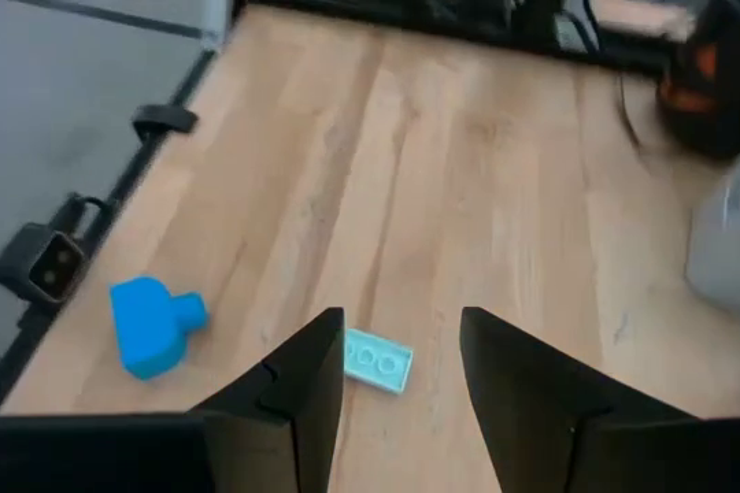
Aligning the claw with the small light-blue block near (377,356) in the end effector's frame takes 0.2 cm to the right and 13.1 cm down.
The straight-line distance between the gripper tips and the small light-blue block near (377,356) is 22.3 cm.
